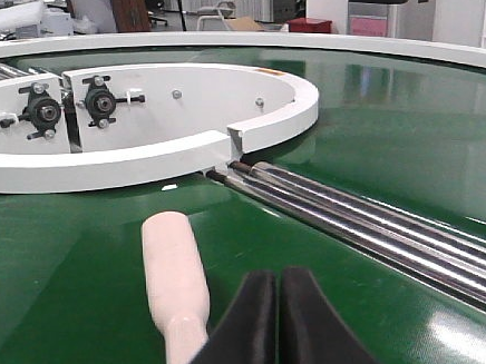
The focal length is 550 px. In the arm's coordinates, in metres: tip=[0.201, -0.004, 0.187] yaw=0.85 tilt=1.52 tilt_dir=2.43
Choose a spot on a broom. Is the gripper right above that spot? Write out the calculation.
Broom: pixel (175, 279)
Going straight down, the gripper lands: below the picture
Offset right in the picture: about -0.061 m
Offset up in the picture: about 0.192 m
Picture right, in the arm's axes = (cos(yaw), sin(yaw)) = (cos(0.85), sin(0.85)) = (0.660, 0.751)
Picture up, in the arm's axes = (-sin(yaw), cos(yaw)) = (-0.751, 0.660)
Move = offset right * picture right + offset up * picture up = -0.061 * (0.660, 0.751) + 0.192 * (-0.751, 0.660) = (-0.184, 0.081) m
Goal = tip + move = (0.201, -0.004) + (-0.184, 0.081) = (0.017, 0.077) m
Distance to move = sqrt((-0.184)^2 + 0.081^2) = 0.201 m
Lined up (within 0.02 m)? 0.201 >= 0.02, so no
